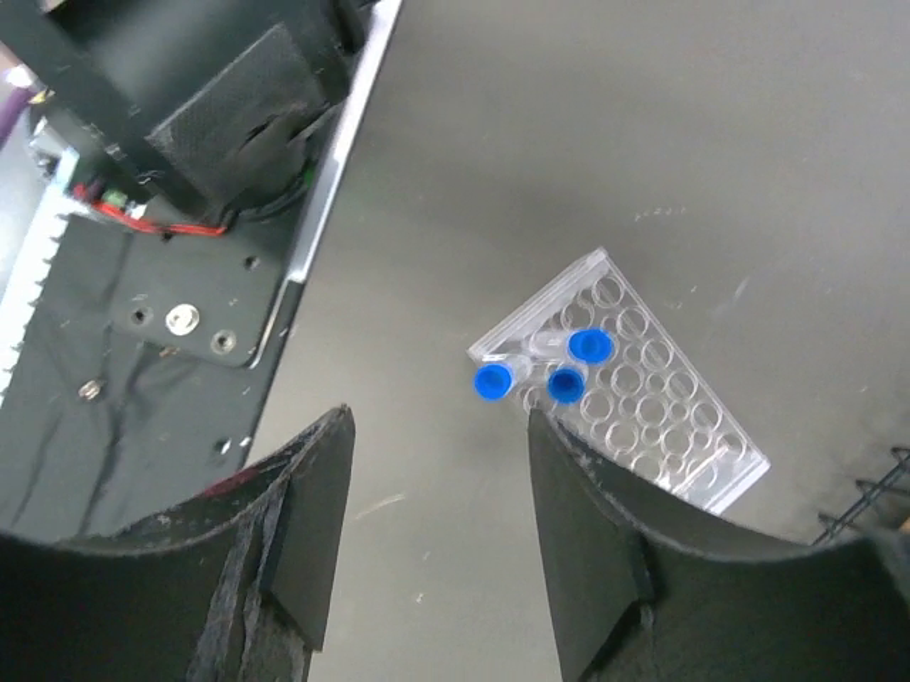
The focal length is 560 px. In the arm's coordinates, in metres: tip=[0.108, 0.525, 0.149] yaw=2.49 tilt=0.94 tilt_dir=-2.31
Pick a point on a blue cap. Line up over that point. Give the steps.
Blue cap: at (589, 344)
Going straight down, the gripper lands at: (411, 400)
Error right in the image ≈ 0.060 m
Error up in the image ≈ 0.023 m
Image right, in the arm's axes = (cos(yaw), sin(yaw)) = (cos(2.49), sin(2.49)) = (-0.795, 0.606)
Image up, in the arm's axes = (-sin(yaw), cos(yaw)) = (-0.606, -0.795)
Move = error right × image right + error up × image up = 0.060 × (-0.795, 0.606) + 0.023 × (-0.606, -0.795) = (-0.062, 0.018) m
Goal = tip + move = (0.108, 0.525) + (-0.062, 0.018) = (0.046, 0.543) m
Length of the move = √((-0.062)² + 0.018²) = 0.065 m
Already lined up (within 0.02 m)? 0.065 ≥ 0.02, so no
